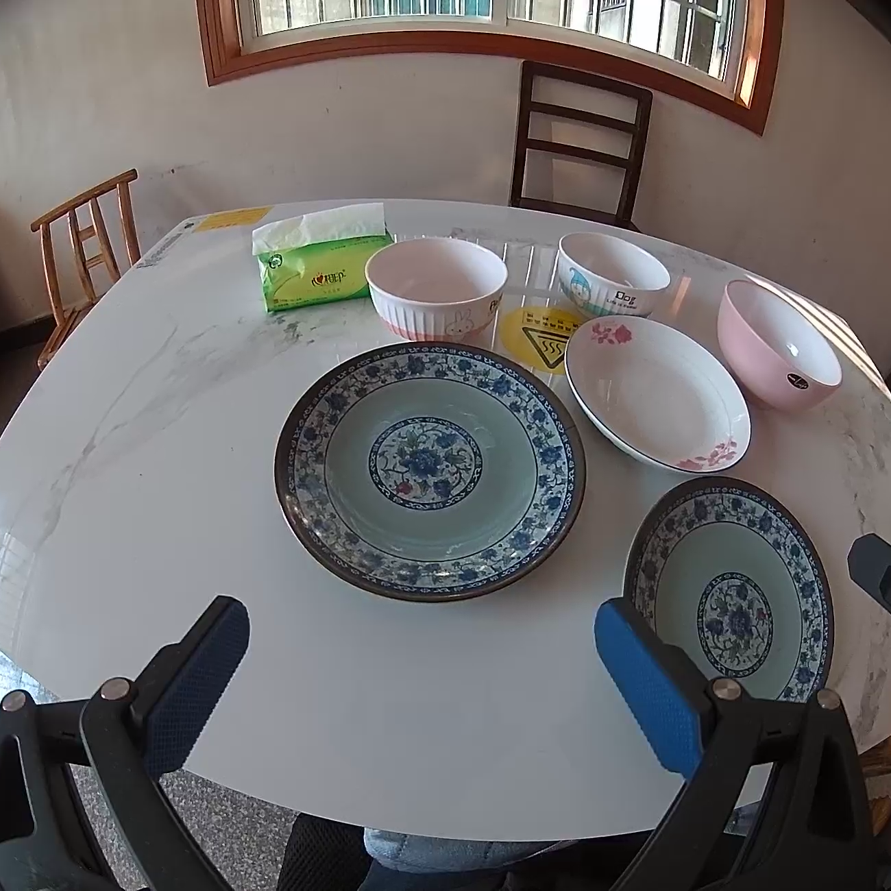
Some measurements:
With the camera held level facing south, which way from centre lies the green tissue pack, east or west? east
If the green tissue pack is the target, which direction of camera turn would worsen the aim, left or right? right
